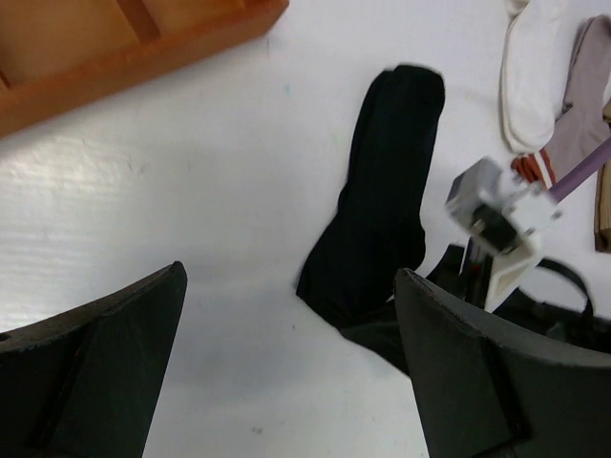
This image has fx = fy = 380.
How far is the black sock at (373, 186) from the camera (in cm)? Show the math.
Real span ≈ 23.9 cm
Opposite edges: (350, 340), (391, 70)
Span in pixels = √((391 - 350)² + (340 - 70)²) = 273 px
Depth = focal length × real span / span in pixels = 380 × 23.9 / 273 = 33.3 cm
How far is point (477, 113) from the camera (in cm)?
39.7
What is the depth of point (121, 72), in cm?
21.0
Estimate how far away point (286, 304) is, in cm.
30.0
